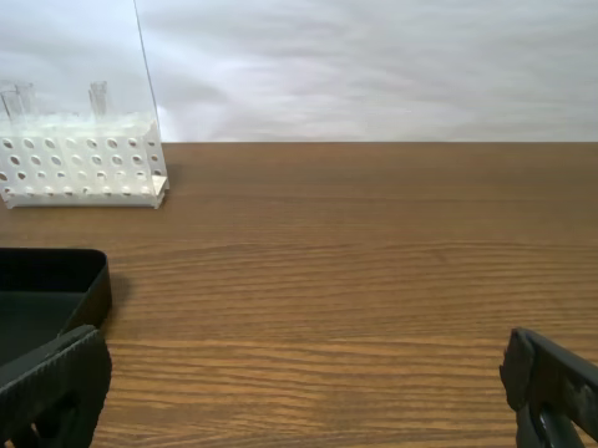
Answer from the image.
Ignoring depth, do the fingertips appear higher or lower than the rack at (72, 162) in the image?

Lower.

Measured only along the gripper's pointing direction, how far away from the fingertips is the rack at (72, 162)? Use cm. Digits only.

31.8

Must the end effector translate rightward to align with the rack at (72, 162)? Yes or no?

No.

